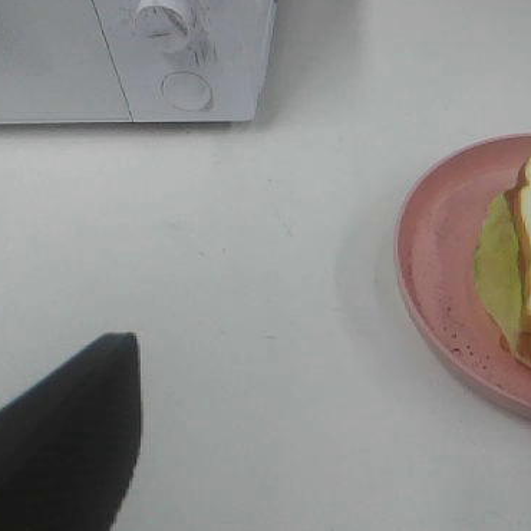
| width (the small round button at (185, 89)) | 3.6 centimetres |
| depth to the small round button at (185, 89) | 51.8 centimetres |
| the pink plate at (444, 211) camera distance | 47.7 centimetres |
